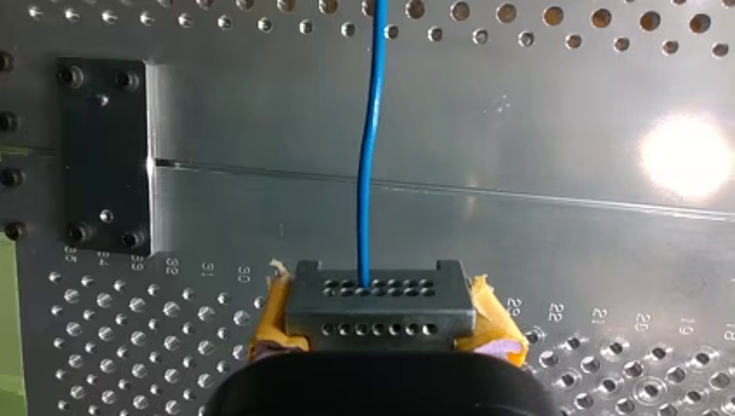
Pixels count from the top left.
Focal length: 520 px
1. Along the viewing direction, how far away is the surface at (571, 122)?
0.236 m
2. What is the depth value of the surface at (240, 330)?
0.284 m
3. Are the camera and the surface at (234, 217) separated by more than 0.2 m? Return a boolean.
true
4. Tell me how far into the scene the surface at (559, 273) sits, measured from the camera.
0.251 m
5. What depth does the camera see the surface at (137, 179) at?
0.270 m
